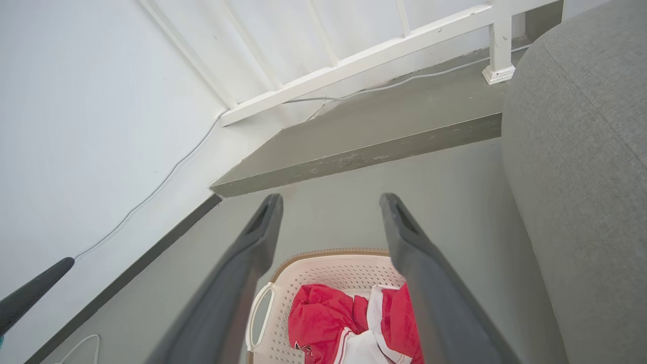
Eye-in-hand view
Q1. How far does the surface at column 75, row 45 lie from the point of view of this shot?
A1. Roughly 59.8 centimetres

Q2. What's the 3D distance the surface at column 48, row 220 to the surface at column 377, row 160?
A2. Roughly 102.5 centimetres

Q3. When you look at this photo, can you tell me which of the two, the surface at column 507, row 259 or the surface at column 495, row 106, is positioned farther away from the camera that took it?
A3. The surface at column 495, row 106

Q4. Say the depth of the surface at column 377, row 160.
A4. Roughly 71.1 centimetres

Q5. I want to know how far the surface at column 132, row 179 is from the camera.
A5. Roughly 80.3 centimetres

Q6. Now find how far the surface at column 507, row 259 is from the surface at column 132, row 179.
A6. Roughly 103.8 centimetres

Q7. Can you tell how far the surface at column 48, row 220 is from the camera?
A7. Roughly 72.2 centimetres

